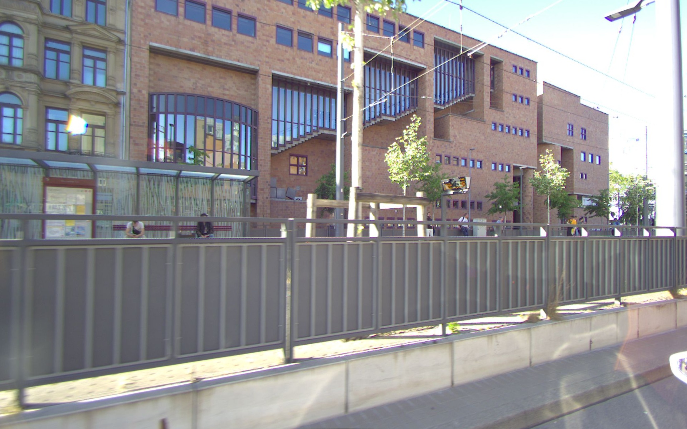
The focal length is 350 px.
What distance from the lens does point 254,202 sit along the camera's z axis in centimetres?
2712

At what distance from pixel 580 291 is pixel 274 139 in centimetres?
3019

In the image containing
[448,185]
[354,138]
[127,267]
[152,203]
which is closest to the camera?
[354,138]

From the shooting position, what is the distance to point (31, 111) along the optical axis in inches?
774

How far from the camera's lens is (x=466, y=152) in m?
38.1

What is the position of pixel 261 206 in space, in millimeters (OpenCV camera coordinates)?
(-6513, -797, 27157)

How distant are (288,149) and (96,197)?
21.5 metres

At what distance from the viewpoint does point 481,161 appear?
39263mm

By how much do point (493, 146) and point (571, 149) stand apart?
74.9 feet

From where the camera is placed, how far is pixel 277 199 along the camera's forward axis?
28.8m

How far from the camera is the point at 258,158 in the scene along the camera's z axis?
27.1m

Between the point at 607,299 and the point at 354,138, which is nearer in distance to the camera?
the point at 354,138

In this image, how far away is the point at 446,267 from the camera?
3.12 meters

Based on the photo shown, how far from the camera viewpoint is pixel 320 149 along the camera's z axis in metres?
33.6

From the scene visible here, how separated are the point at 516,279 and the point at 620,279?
6.64ft

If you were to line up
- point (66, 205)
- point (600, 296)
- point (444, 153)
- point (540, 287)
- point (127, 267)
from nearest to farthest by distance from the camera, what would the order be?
point (540, 287)
point (600, 296)
point (127, 267)
point (66, 205)
point (444, 153)

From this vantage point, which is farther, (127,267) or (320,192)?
(320,192)

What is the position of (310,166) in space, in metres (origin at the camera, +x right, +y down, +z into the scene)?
(-3.34, -4.54, 33.12)

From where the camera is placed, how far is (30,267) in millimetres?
8717

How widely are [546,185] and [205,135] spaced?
1001 inches

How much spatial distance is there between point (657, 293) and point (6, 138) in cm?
2782

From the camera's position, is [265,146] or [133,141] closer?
[133,141]

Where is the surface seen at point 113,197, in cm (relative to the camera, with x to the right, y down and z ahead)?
(-774, -62, 1170)
